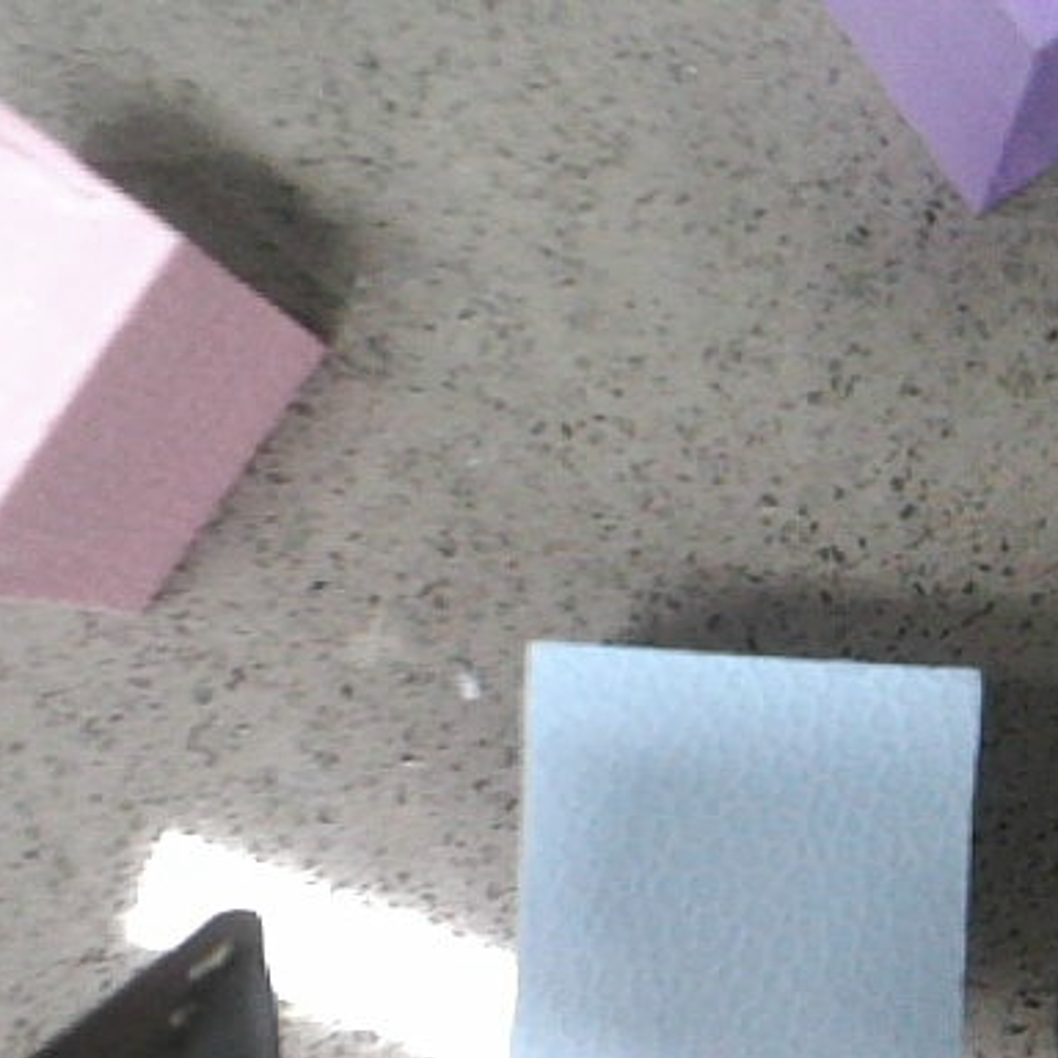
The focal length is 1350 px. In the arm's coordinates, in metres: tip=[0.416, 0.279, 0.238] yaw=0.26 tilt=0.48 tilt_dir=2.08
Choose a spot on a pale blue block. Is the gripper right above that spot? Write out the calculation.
Pale blue block: at (745, 825)
Going straight down, the gripper lands at: (751, 928)
Error right in the image ≈ 0.000 m
Error up in the image ≈ 0.012 m
Image right, in the arm's axes = (cos(yaw), sin(yaw)) = (cos(0.26), sin(0.26)) = (0.966, 0.257)
Image up, in the arm's axes = (-sin(yaw), cos(yaw)) = (-0.257, 0.966)
Move = error right × image right + error up × image up = 0.000 × (0.966, 0.257) + 0.012 × (-0.257, 0.966) = (-0.003, 0.012) m
New position = tip + move = (0.416, 0.279) + (-0.003, 0.012) = (0.413, 0.291) m
Distance to move = √((-0.003)² + 0.012²) = 0.012 m
Lined up (within 0.02 m)? 0.012 < 0.02, so yes
